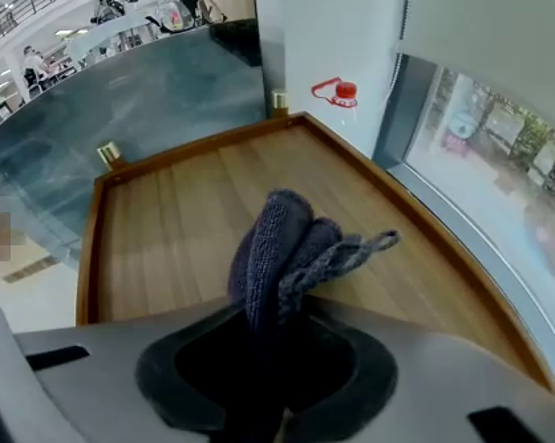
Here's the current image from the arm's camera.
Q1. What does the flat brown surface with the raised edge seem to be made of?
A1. Wood

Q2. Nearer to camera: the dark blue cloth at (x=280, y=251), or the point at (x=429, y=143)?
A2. The dark blue cloth at (x=280, y=251) is closer to the camera.

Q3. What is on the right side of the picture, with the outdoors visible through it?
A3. A window

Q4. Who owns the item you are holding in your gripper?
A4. I can't tell from the photo who owns it.

